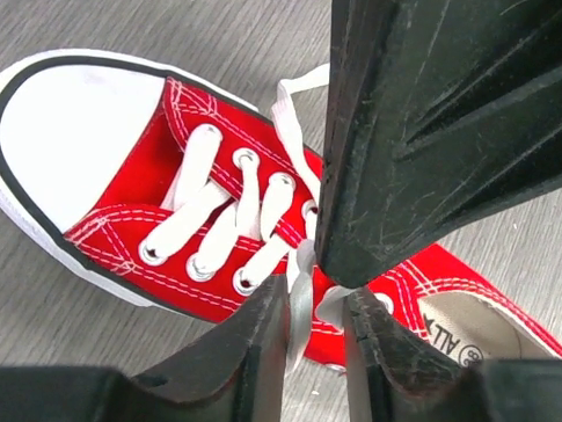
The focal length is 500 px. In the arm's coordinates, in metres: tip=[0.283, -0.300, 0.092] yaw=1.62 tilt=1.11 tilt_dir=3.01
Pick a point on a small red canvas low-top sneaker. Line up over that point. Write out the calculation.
Small red canvas low-top sneaker: at (224, 218)
Going straight down, the gripper lands at: (311, 287)
Error right in the image ≈ -0.022 m
Error up in the image ≈ 0.025 m
Image right, in the arm's axes = (cos(yaw), sin(yaw)) = (cos(1.62), sin(1.62)) = (-0.049, 0.999)
Image up, in the arm's axes = (-sin(yaw), cos(yaw)) = (-0.999, -0.049)
Move = error right × image right + error up × image up = -0.022 × (-0.049, 0.999) + 0.025 × (-0.999, -0.049) = (-0.024, -0.023) m
Goal = tip + move = (0.283, -0.300) + (-0.024, -0.023) = (0.259, -0.323) m
Distance to move = √((-0.024)² + (-0.023)²) = 0.033 m
Lined up before the move (within 0.02 m)? 0.033 ≥ 0.02, so no
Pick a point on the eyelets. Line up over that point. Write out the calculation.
Eyelets: at (248, 155)
Going straight down, the gripper lands at: (311, 287)
Error right in the image ≈ -0.014 m
Error up in the image ≈ 0.051 m
Image right, in the arm's axes = (cos(yaw), sin(yaw)) = (cos(1.62), sin(1.62)) = (-0.049, 0.999)
Image up, in the arm's axes = (-sin(yaw), cos(yaw)) = (-0.999, -0.049)
Move = error right × image right + error up × image up = -0.014 × (-0.049, 0.999) + 0.051 × (-0.999, -0.049) = (-0.050, -0.016) m
Goal = tip + move = (0.283, -0.300) + (-0.050, -0.016) = (0.233, -0.316) m
Distance to move = √((-0.050)² + (-0.016)²) = 0.052 m
Lined up before the move (within 0.02 m)? 0.052 ≥ 0.02, so no
